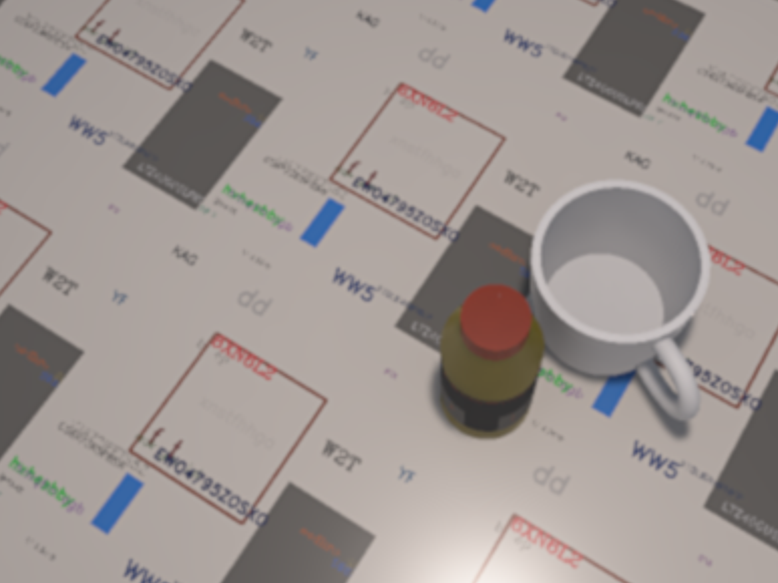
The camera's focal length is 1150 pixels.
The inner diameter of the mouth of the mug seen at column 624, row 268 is 3.0 inches.
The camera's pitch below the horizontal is 68°.
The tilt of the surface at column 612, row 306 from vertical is 90°.
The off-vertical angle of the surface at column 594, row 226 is 6°.
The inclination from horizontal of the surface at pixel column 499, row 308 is 0°.
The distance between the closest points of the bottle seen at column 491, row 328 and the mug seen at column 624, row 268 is 0.4 inches.
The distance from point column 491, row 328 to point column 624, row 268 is 5.9 inches.
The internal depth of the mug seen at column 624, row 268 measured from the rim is 2.5 inches.
